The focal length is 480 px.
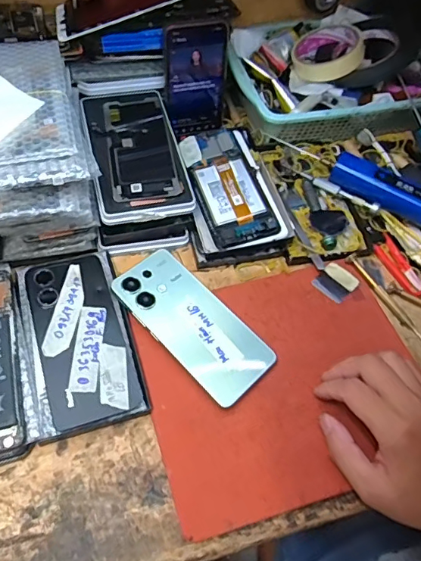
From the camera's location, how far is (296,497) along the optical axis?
1.344 ft

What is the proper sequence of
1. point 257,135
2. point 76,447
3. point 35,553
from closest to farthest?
point 35,553, point 76,447, point 257,135

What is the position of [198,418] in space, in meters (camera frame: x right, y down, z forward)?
(-0.011, 0.115, 0.430)

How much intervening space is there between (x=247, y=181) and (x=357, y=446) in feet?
0.911

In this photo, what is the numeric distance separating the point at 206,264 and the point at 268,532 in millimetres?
243

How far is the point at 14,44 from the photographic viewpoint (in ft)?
1.490

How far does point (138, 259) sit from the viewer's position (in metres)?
0.515

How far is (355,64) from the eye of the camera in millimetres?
593

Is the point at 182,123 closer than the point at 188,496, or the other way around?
the point at 188,496

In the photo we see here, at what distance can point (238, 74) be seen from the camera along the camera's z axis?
22.59 inches

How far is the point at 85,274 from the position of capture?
1.522 ft

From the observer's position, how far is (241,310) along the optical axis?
0.486 meters

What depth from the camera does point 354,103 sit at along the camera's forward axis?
2.003ft

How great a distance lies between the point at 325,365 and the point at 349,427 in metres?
0.057

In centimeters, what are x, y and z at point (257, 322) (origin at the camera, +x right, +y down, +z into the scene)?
(4.5, 3.8, 48.2)

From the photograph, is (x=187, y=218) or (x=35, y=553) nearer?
(x=35, y=553)

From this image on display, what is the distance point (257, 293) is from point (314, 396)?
4.32 inches

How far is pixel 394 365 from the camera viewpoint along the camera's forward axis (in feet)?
1.388

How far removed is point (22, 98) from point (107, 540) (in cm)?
37.4

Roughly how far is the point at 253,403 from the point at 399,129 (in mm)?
420

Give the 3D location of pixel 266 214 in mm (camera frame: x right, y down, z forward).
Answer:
(58, -71, 516)

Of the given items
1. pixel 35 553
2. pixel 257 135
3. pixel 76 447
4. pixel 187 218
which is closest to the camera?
pixel 35 553

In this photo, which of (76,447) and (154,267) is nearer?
(76,447)
